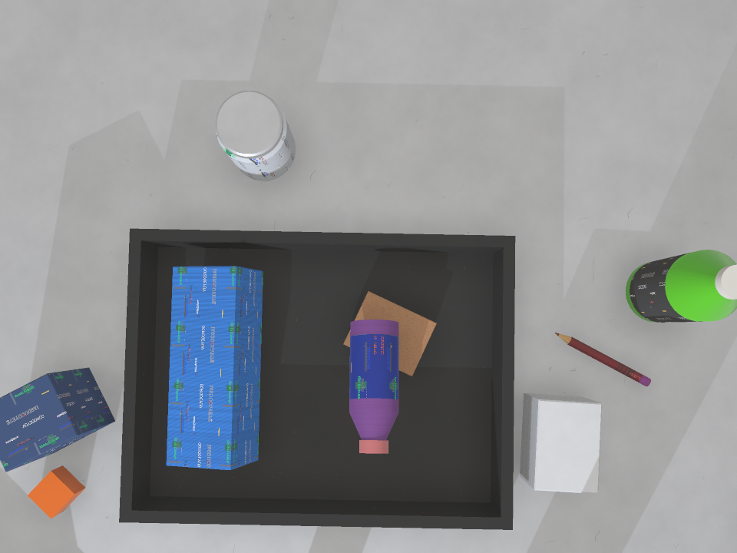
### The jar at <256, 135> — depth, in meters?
0.825

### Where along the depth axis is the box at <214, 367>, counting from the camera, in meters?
0.859

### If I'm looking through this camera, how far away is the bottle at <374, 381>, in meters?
0.851

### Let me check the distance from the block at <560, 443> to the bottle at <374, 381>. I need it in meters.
0.199

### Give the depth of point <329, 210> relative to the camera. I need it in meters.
0.951

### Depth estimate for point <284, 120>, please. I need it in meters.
0.844

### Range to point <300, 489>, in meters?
0.929

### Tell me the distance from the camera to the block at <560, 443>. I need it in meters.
0.852

